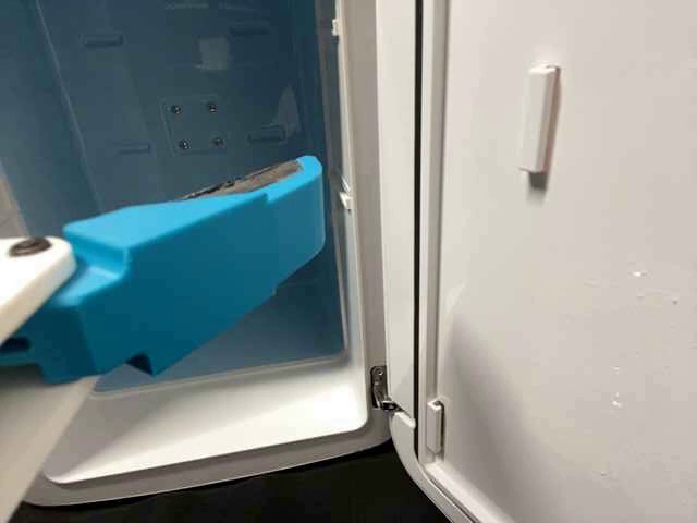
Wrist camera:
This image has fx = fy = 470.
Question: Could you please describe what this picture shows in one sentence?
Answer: A bright blue gripper finger with a dark pad near its tip reaches in front of a white cabinet-like compartment with a blue interior, whose white door stands open on the right.

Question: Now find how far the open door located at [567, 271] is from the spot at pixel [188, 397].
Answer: 29.8 cm

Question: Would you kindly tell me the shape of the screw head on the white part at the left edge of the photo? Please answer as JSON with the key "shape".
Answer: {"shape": "round"}

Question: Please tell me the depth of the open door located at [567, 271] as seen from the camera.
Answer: 17.3 cm

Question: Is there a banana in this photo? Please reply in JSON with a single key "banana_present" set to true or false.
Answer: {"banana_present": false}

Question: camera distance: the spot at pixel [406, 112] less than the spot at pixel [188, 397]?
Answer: Yes

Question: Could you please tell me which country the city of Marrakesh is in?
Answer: Morocco

